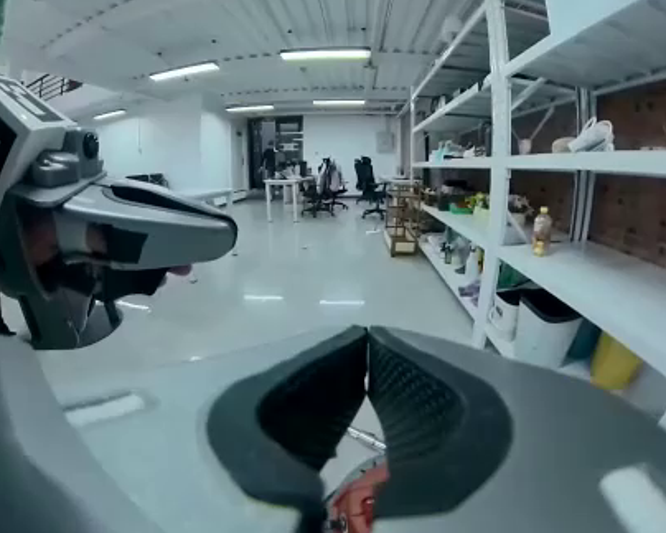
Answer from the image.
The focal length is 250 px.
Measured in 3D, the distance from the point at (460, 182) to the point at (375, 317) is 5.6 feet.
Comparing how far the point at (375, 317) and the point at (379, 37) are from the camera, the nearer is the point at (375, 317).
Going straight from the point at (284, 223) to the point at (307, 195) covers 3.1 feet.
